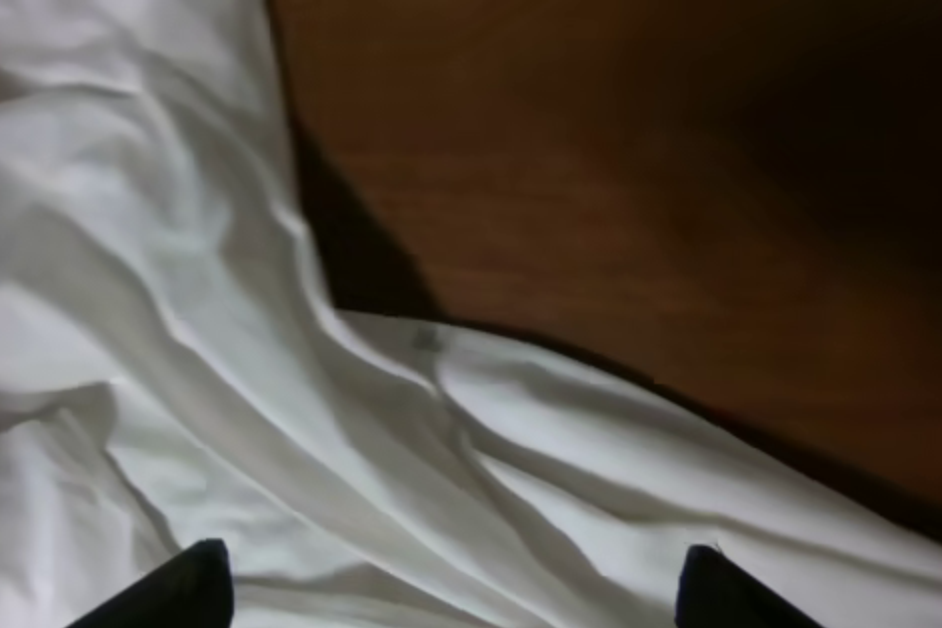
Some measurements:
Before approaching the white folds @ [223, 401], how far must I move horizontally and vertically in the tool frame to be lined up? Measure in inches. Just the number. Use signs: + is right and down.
(-3.7, 2.0)
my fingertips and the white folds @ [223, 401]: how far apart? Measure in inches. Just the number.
7.4
